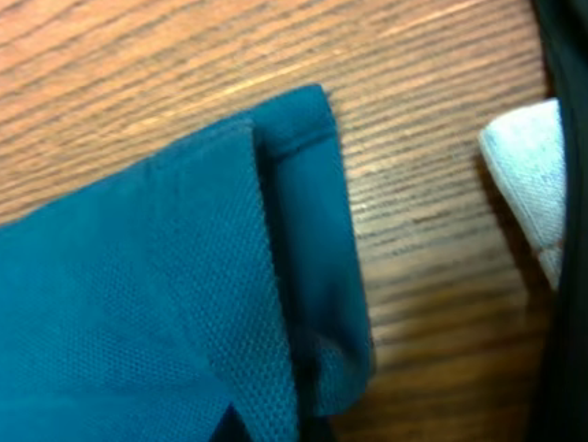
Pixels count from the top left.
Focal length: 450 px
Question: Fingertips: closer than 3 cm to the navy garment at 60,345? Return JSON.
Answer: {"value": false}

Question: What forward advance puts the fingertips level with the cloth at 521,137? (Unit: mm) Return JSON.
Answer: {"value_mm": 18}

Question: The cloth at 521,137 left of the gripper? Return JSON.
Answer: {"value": false}

